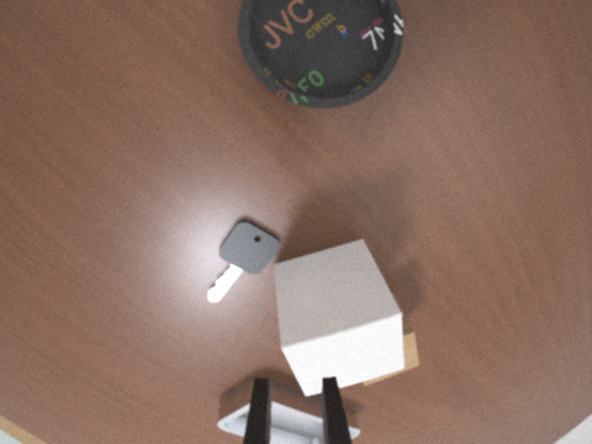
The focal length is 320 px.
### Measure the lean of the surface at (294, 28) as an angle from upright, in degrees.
90

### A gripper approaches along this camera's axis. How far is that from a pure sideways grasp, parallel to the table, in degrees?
61

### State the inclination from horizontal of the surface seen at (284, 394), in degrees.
90

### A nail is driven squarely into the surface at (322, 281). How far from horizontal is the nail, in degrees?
0

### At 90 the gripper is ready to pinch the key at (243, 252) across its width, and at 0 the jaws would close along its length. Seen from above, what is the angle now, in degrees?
53

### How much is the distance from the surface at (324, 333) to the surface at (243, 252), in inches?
3

